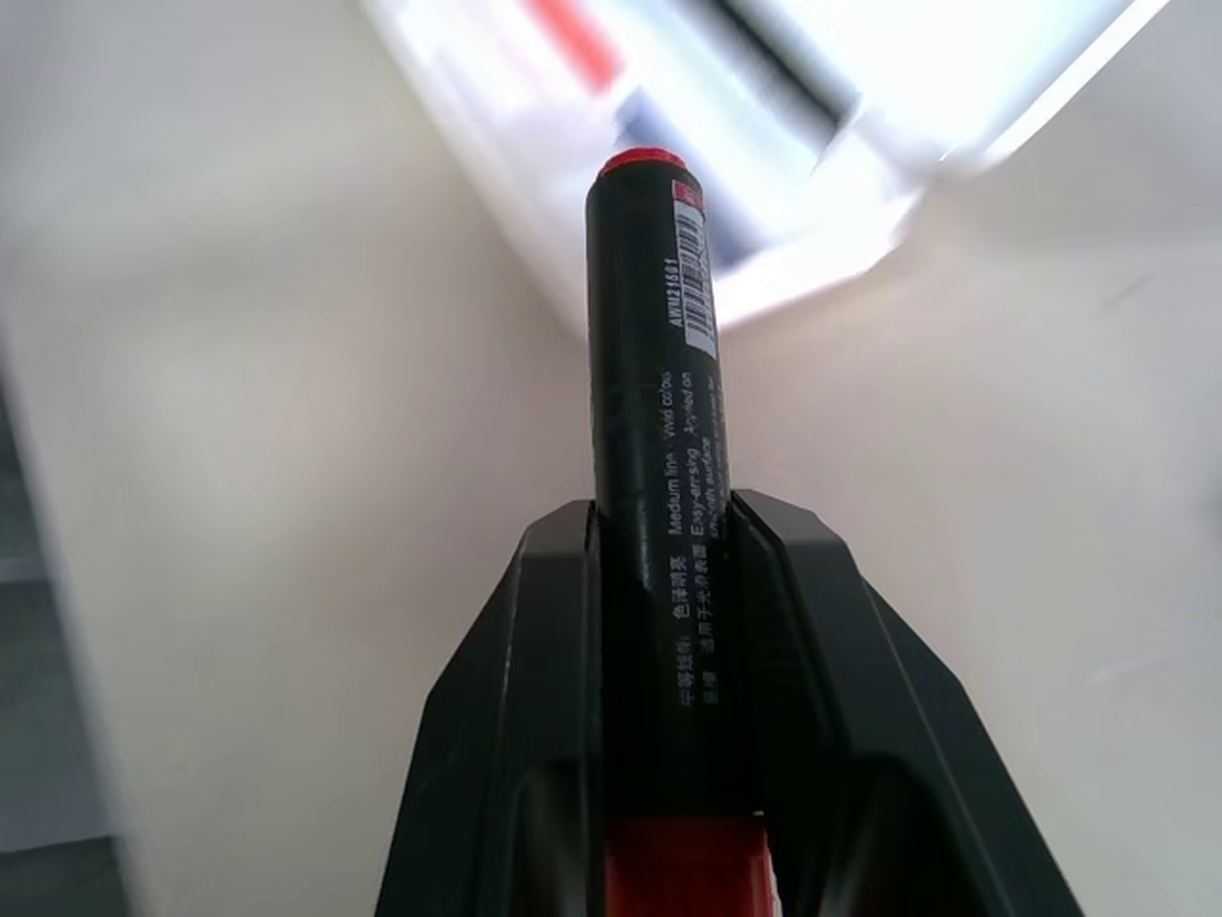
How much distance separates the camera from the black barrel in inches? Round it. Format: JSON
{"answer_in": 3}
